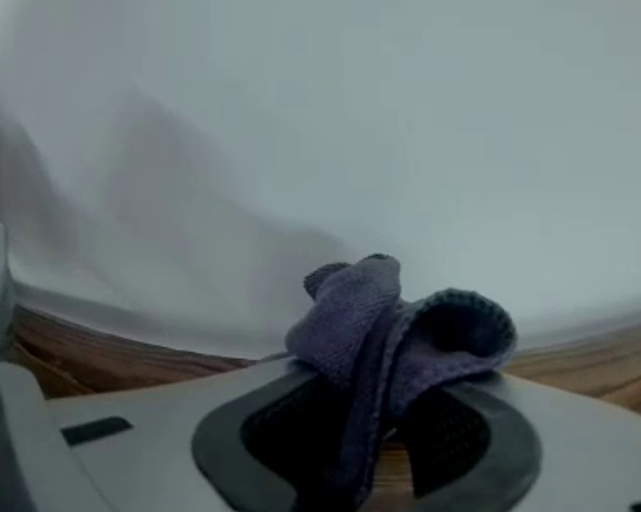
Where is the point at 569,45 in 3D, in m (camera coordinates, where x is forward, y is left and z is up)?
(0.083, -0.166, 0.150)

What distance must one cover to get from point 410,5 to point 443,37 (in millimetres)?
31

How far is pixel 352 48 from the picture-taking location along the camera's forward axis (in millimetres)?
123

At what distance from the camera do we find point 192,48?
141mm

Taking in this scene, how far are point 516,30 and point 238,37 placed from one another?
18.8 centimetres

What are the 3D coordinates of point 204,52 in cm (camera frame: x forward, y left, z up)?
(14.0, 8.8, 13.6)

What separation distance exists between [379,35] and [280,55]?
0.207 ft

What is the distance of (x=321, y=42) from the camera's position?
12.5cm

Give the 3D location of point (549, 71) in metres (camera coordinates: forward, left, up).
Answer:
(0.095, -0.146, 0.124)

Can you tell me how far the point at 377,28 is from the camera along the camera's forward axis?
11.6 centimetres

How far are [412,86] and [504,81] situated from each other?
0.063 meters

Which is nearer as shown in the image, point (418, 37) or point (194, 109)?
point (418, 37)

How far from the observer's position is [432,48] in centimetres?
11.2

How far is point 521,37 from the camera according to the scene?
93 mm

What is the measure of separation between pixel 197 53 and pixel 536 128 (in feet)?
0.784

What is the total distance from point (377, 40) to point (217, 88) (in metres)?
0.107

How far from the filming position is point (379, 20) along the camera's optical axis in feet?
0.375

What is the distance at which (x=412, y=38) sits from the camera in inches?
4.44

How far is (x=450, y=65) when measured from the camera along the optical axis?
112 millimetres
